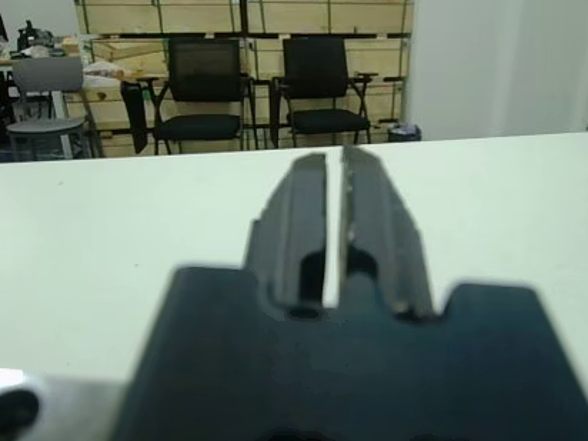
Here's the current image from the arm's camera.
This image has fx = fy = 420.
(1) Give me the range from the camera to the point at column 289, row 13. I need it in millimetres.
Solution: 2568 millimetres
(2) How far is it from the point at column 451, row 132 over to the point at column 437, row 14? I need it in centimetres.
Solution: 71.0 centimetres
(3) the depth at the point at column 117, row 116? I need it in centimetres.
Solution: 255.7 centimetres
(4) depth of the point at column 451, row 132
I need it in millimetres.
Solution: 2603 millimetres
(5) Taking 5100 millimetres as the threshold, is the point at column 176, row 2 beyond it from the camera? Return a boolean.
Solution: false
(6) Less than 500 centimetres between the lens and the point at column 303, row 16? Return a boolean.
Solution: true
